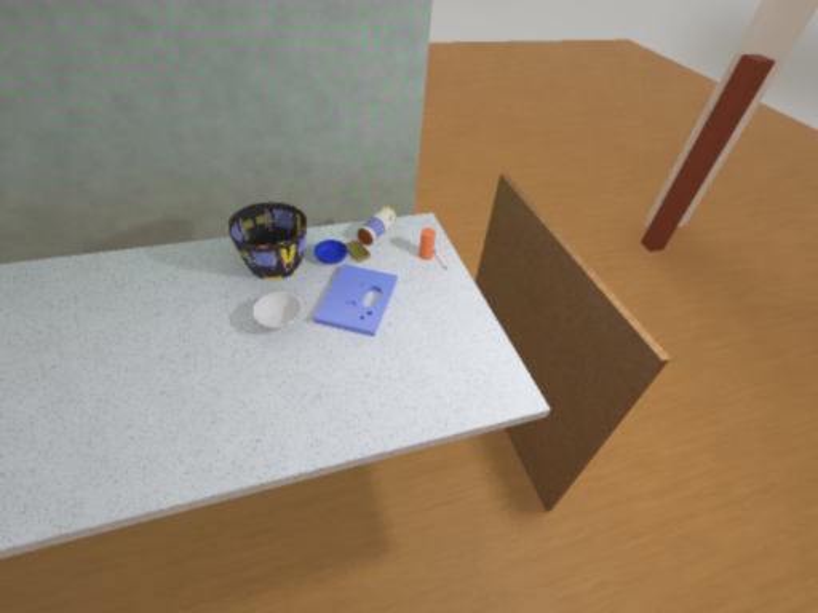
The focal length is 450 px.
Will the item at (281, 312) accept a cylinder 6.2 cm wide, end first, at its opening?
yes
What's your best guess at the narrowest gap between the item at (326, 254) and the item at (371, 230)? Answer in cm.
5.0
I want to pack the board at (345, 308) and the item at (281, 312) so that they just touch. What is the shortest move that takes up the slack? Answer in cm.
3.0
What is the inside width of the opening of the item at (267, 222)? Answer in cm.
17.6
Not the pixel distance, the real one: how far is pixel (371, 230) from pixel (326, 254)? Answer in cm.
13.4
